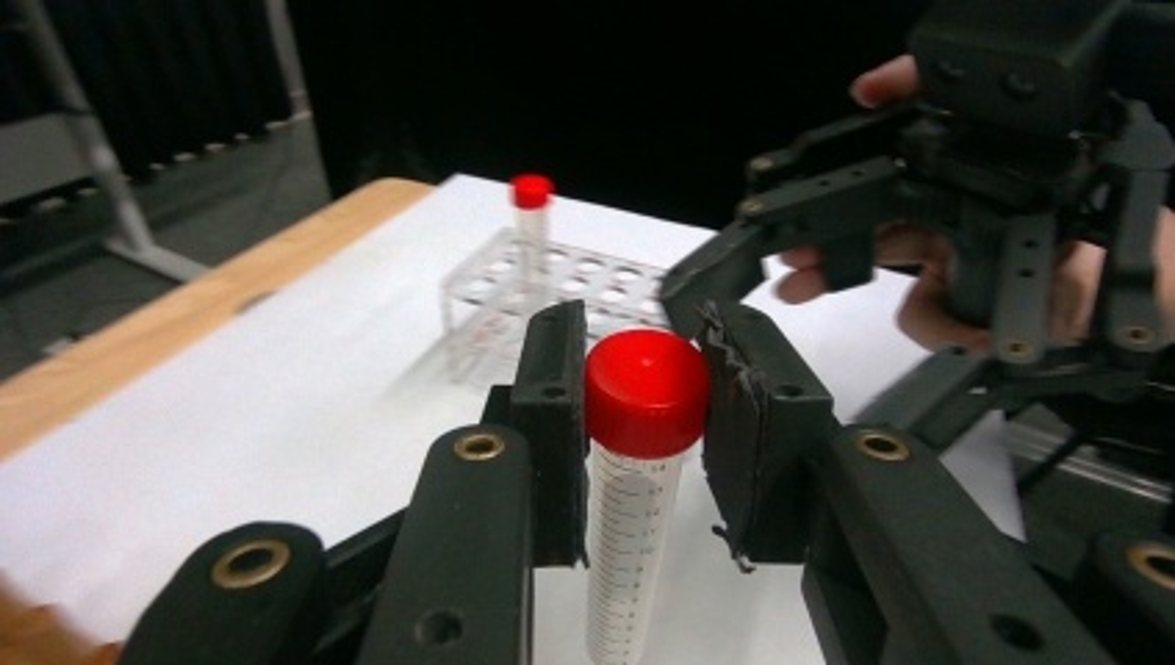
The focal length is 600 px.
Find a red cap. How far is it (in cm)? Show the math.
Position in the image: (647, 394)
Edge pixels: (647, 331), (647, 458)
Apparent size = 458 − 331 = 127 px
Physical size ≈ 1.9 cm
Distance from the camera = focal length × physical size / apparent size = 600 × 1.9 / 127 = 9.0 cm
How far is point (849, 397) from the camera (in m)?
0.38
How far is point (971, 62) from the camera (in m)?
0.17
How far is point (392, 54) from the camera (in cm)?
134.8
